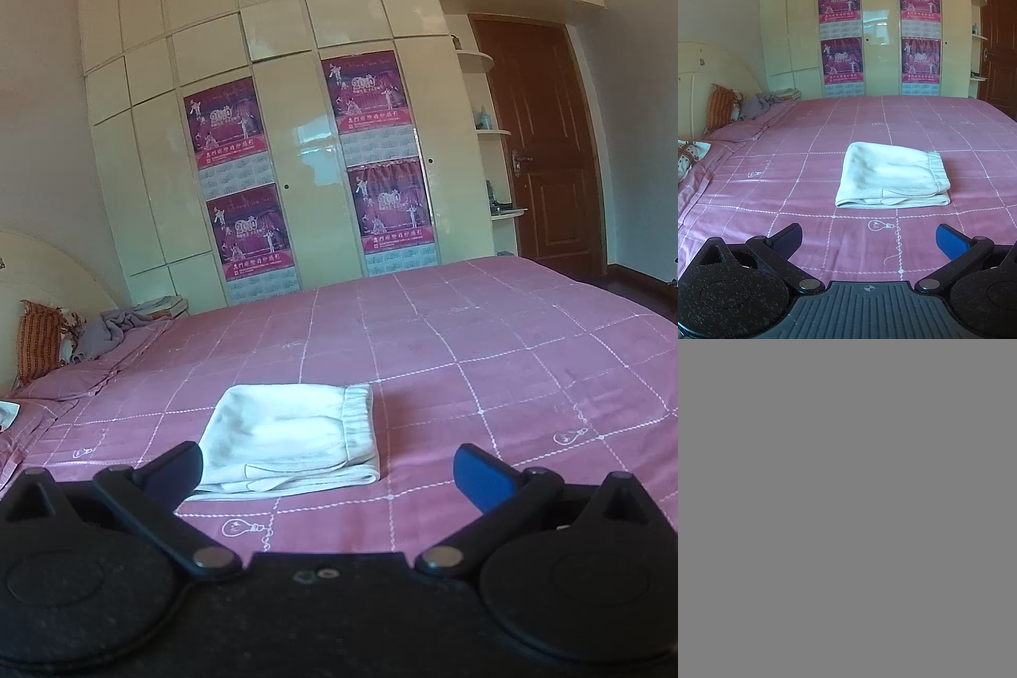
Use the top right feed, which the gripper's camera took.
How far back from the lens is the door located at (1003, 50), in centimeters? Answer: 186.8 cm
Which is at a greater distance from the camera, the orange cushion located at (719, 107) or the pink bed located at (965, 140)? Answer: The orange cushion
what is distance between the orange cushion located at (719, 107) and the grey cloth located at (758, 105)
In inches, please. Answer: 11.0 in
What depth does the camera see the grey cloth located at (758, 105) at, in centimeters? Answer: 115.6 cm
